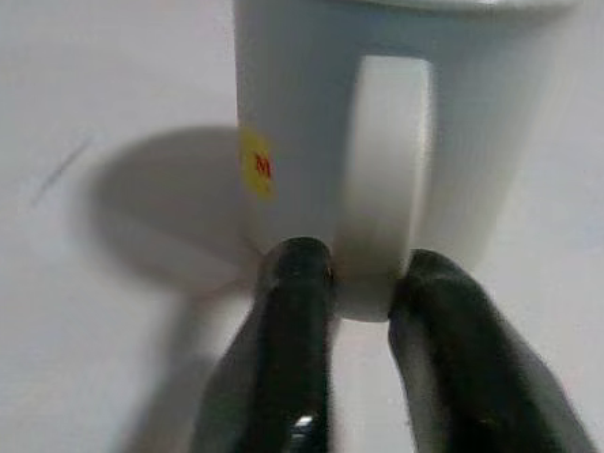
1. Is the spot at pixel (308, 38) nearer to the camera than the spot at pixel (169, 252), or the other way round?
The spot at pixel (308, 38).
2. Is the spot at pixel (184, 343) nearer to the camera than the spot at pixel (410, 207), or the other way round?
The spot at pixel (410, 207).
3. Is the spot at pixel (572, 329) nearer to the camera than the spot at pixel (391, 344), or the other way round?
The spot at pixel (391, 344).
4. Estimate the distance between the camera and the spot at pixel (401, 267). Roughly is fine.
0.09 m.
